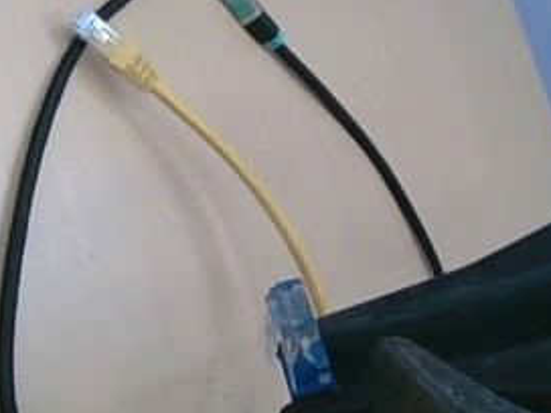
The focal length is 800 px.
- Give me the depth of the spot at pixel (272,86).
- 17.2 inches.
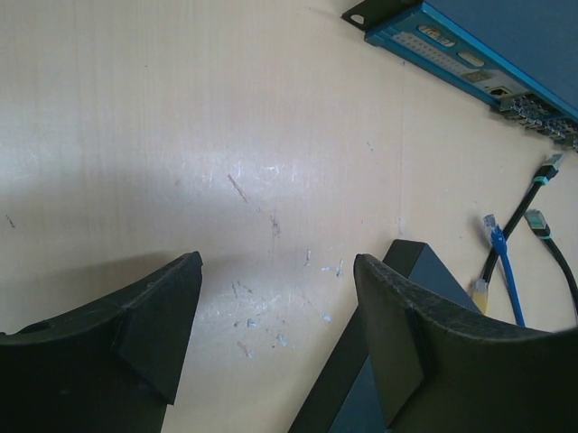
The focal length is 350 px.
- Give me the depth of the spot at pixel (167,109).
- 6.0 inches.
